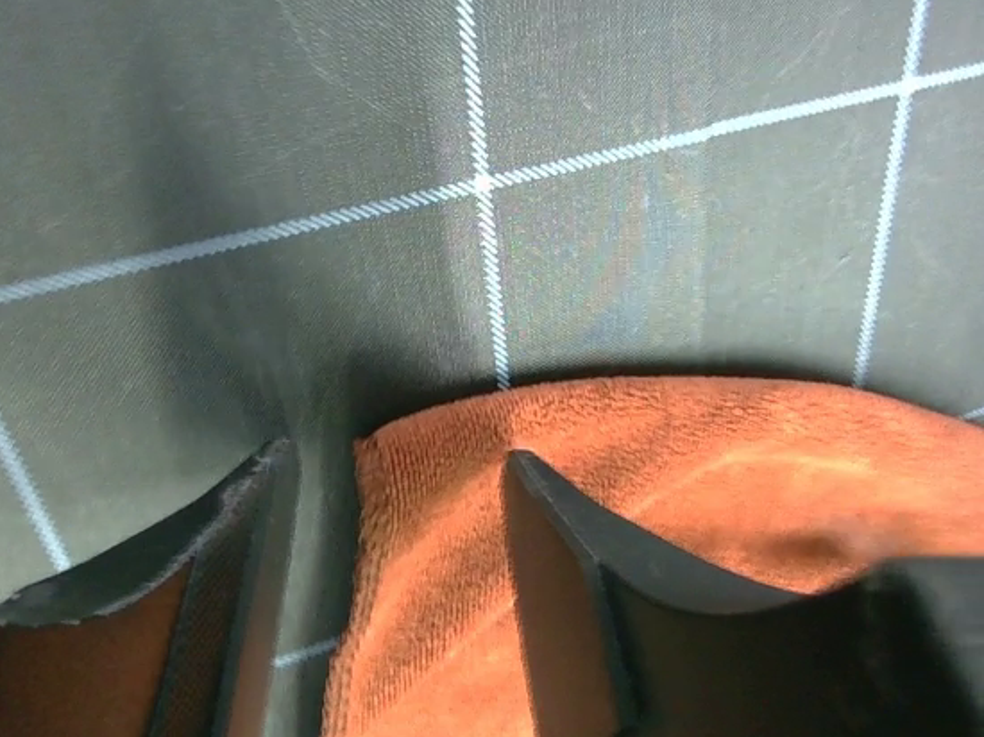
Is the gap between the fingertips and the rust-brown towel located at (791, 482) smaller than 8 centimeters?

no

